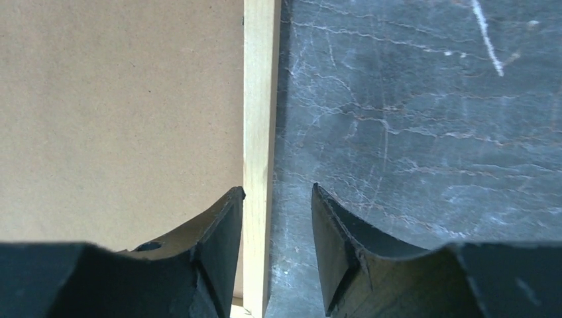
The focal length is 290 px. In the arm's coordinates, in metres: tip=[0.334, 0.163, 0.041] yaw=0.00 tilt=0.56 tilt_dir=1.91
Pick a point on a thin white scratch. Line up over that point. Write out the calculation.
Thin white scratch: pixel (480, 21)
Spot straight below the gripper: (288, 167)
Gap right in the image ≈ 0.091 m
Gap up in the image ≈ 0.082 m
Image right, in the arm's axes = (cos(yaw), sin(yaw)) = (cos(0.00), sin(0.00)) = (1.000, 0.000)
Image up, in the arm's axes = (-sin(yaw), cos(yaw)) = (0.000, 1.000)
Move = gap right × image right + gap up × image up = 0.091 × (1.000, 0.000) + 0.082 × (0.000, 1.000) = (0.091, 0.082) m
Goal = tip + move = (0.334, 0.163) + (0.091, 0.082) = (0.425, 0.245) m
Distance to move = √(0.091² + 0.082²) = 0.122 m
Already lined up (within 0.02 m)? 0.122 ≥ 0.02, so no
